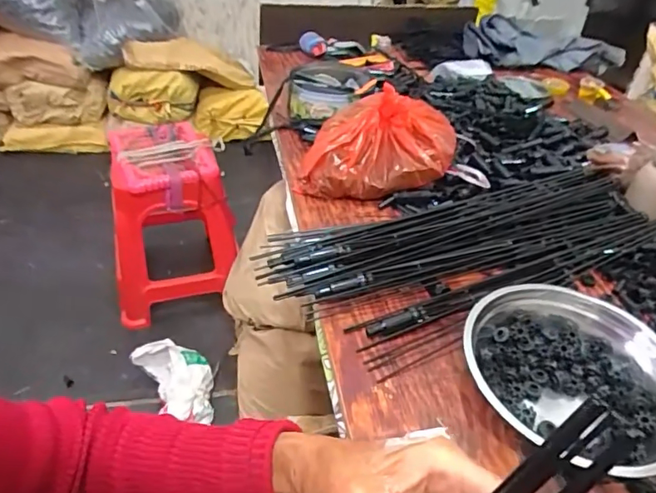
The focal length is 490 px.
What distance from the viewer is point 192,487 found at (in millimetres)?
313

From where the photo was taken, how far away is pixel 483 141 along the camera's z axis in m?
0.978

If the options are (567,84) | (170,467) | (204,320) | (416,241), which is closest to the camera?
(170,467)

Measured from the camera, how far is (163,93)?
7.326 feet

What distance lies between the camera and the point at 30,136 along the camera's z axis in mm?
2263

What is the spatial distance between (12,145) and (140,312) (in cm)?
133.3

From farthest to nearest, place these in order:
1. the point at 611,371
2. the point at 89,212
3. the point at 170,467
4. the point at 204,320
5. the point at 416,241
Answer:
the point at 89,212
the point at 204,320
the point at 416,241
the point at 611,371
the point at 170,467

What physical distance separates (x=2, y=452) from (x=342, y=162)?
62.5cm

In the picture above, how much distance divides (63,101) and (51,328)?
3.541 feet

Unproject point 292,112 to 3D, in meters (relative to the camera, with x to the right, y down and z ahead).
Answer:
(-0.076, -0.284, 1.043)

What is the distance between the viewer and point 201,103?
242.0 cm

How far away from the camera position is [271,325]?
1.111 m

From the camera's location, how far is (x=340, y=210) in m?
0.812

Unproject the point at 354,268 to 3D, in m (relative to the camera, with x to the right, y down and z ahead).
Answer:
(0.035, 0.029, 0.660)

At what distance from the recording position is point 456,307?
625 millimetres

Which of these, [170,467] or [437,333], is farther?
[437,333]

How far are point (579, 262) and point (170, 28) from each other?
2135mm

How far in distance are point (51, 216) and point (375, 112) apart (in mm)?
1638

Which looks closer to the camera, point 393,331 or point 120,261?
point 393,331

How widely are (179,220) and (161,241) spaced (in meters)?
0.132

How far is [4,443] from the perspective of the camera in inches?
11.24

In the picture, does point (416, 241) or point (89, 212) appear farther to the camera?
point (89, 212)

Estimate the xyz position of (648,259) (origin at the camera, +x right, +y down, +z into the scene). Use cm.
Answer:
(45.8, 1.8, 72.1)
